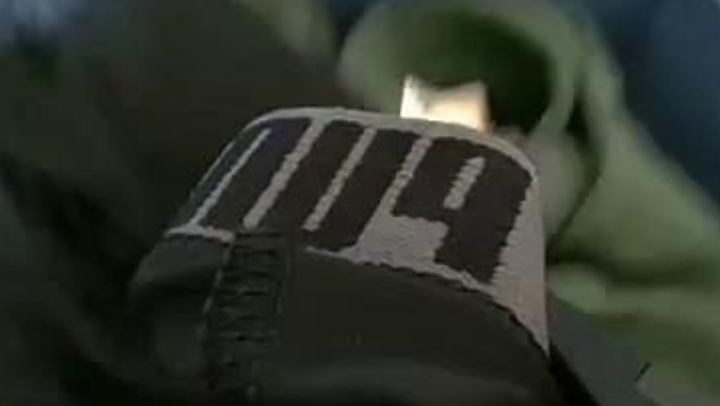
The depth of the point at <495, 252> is 8 cm.
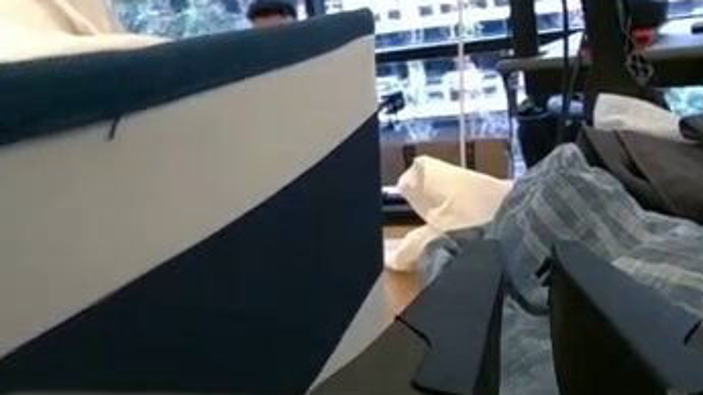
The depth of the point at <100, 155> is 10 cm.
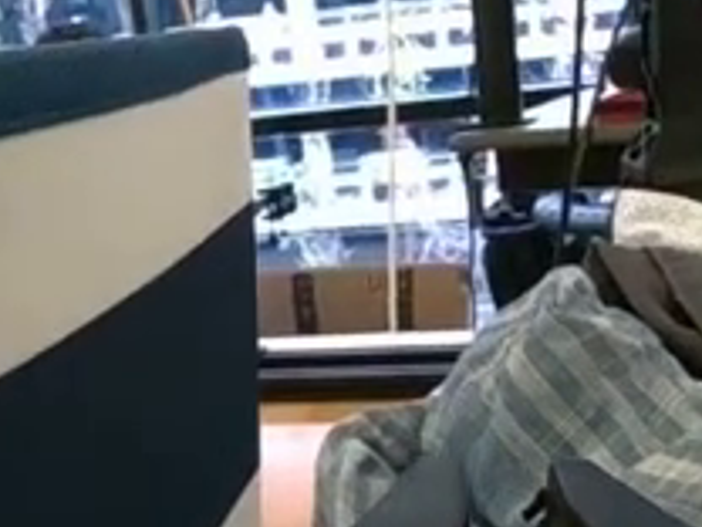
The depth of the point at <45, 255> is 14 cm.
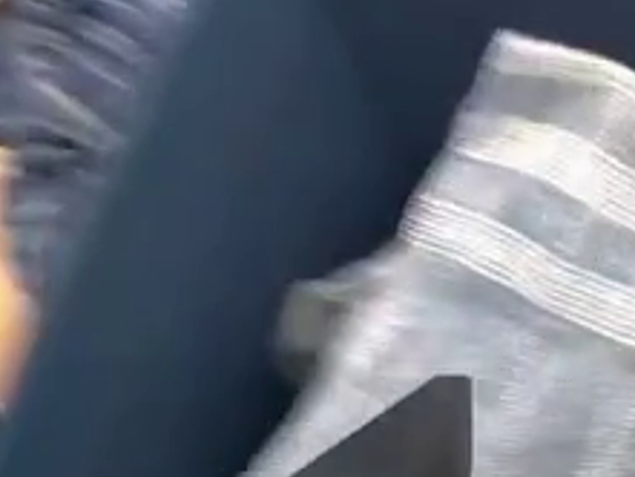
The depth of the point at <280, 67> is 22 cm.
